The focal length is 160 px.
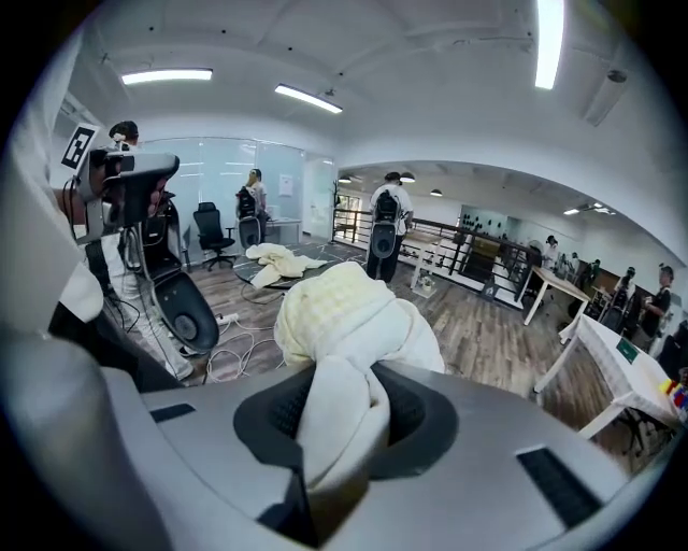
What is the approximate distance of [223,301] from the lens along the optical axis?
1622 millimetres

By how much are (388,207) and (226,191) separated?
3.253 metres

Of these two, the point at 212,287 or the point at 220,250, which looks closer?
the point at 212,287

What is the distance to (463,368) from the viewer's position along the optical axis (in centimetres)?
117.9

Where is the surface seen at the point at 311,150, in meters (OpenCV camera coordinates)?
(-0.918, -3.518, 3.626)

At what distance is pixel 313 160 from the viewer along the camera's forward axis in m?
4.086

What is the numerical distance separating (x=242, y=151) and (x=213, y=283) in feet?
9.509

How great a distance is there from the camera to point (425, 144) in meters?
2.610

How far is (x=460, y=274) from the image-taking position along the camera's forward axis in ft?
10.877

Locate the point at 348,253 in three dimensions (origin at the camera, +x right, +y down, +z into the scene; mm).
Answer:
(25, -191, 1126)

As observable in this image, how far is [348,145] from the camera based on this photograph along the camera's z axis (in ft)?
12.884

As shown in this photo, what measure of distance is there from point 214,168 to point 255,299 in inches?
118.38

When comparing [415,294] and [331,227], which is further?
[331,227]

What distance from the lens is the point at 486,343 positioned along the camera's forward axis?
4.779 ft

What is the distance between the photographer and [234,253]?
2942 millimetres

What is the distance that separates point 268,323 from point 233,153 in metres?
3.612

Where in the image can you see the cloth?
[344, 323]
